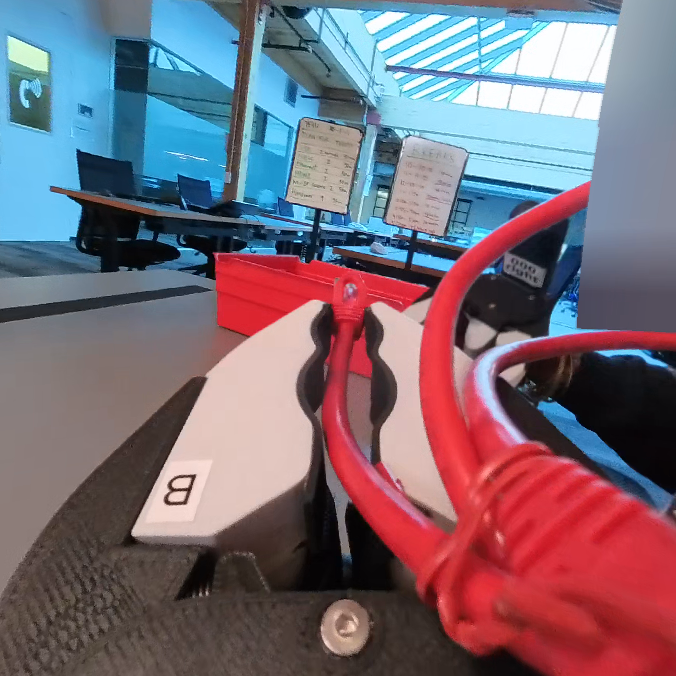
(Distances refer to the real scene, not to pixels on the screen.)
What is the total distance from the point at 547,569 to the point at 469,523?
0.046 ft

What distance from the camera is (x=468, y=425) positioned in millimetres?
76

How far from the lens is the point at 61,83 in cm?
467.7

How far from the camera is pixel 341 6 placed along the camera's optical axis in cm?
419.0

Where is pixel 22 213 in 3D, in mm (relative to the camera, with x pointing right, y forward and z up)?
(-3372, 4607, 1326)

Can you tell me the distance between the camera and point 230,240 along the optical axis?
3644mm

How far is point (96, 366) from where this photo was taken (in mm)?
410

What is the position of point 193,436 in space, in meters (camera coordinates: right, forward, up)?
(-0.027, 0.081, -0.019)

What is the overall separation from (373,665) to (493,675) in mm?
13

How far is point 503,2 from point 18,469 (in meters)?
4.777

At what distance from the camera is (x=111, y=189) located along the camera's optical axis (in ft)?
9.765

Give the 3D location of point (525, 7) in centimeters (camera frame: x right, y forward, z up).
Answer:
(160.9, 357.0, 283.8)

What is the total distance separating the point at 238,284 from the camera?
22.47 inches

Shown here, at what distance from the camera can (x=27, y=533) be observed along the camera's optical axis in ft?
0.701

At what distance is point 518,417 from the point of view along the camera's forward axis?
0.270 feet
